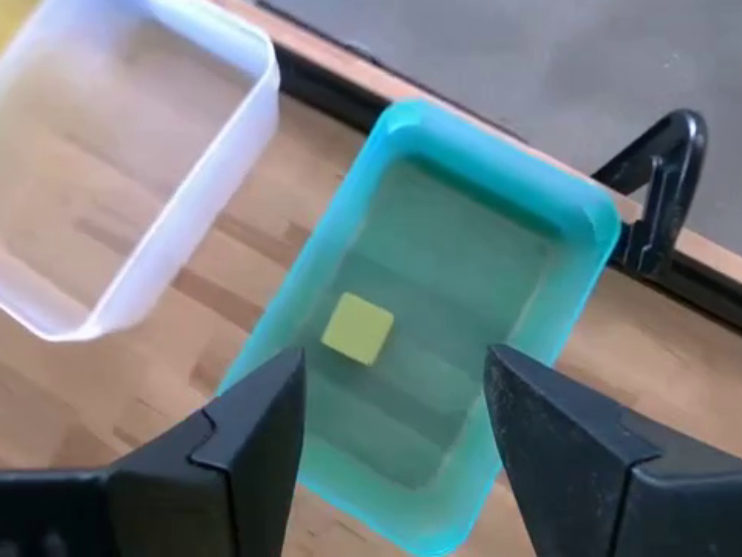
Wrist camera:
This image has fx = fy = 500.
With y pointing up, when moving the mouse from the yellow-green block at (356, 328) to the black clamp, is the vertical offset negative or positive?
positive
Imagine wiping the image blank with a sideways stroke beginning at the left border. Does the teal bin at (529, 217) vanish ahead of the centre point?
no
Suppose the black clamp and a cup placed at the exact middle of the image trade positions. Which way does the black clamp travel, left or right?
left
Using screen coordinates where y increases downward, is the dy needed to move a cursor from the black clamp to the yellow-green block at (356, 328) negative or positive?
positive
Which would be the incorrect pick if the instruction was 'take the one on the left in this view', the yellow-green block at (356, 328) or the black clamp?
the black clamp
